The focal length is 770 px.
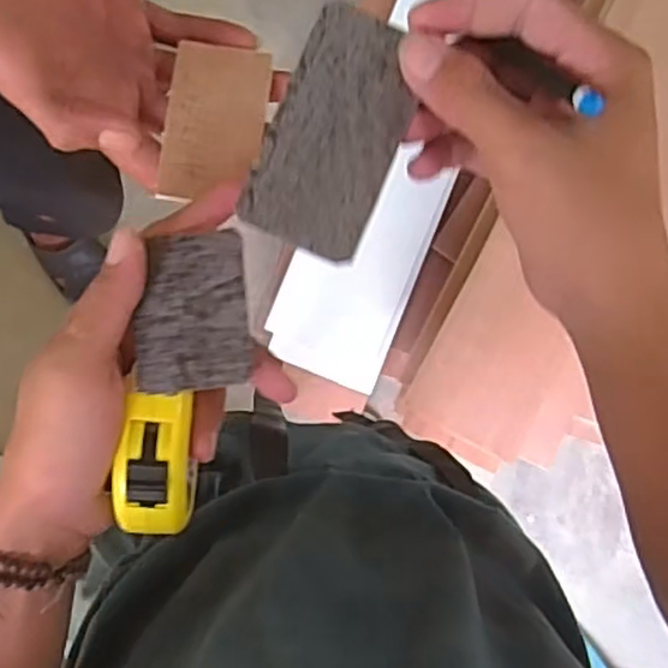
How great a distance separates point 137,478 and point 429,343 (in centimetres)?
104.6

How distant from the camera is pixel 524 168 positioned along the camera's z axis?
0.920ft

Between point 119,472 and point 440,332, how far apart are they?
1039 mm

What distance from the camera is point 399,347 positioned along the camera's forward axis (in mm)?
1506

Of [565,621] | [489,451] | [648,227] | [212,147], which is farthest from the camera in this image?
[489,451]

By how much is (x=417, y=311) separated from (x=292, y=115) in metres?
1.20

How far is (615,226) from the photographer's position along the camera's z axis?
279 mm

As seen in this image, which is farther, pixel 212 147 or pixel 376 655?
pixel 212 147

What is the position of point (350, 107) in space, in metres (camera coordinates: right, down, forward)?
(0.006, -0.088, 0.306)

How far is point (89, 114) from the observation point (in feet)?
1.00

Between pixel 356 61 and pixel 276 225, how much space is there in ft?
0.24

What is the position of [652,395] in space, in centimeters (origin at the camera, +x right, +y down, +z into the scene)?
(12.5, 2.4, 30.1)

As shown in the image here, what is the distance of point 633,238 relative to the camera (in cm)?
28.3

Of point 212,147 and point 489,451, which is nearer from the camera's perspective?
point 212,147

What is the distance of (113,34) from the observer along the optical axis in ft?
1.19

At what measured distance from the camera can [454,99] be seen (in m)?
0.29

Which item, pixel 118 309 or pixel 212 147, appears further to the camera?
pixel 212 147

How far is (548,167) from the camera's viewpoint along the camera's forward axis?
10.86 inches

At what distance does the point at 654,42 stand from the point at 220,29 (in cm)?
117.3

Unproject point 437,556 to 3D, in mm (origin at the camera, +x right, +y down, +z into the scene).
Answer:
(52, 111, 377)

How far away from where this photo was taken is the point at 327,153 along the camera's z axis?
302mm

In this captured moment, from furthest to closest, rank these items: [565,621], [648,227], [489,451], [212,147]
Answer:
[489,451] → [565,621] → [212,147] → [648,227]

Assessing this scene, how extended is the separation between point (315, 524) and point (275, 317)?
1.01 meters
